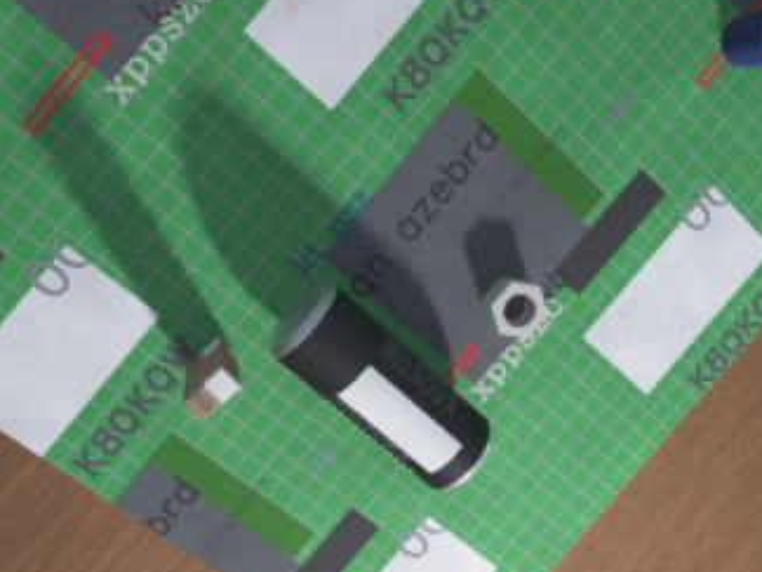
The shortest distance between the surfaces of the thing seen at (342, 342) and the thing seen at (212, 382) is 2 centimeters.
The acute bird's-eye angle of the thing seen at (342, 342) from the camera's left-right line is 44 degrees.
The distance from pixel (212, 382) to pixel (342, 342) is 7 centimeters.
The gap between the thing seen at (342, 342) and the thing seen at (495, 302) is 4 centimeters.
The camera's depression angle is 73 degrees.
